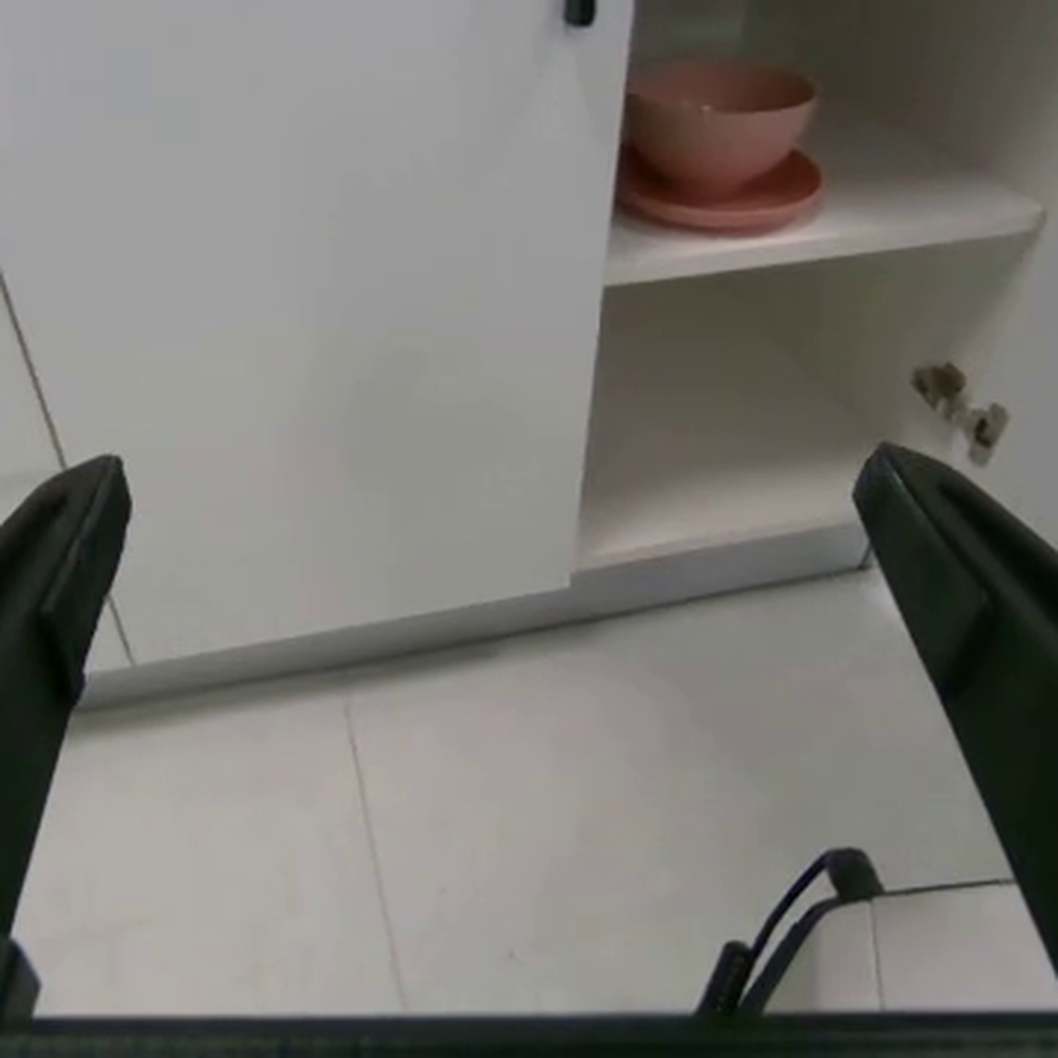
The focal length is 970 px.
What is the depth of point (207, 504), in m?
0.70
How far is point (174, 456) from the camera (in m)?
0.67
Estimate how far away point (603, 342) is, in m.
1.06
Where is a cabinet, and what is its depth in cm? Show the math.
Location: (292, 298)
Opposite edges: (24, 332), (595, 332)
Size in the image = 595 − 24 = 571 px
True size ≈ 37.8 cm
Depth = focal length × true size ÷ size in the image = 970 × 37.8 ÷ 571 = 64.2 cm
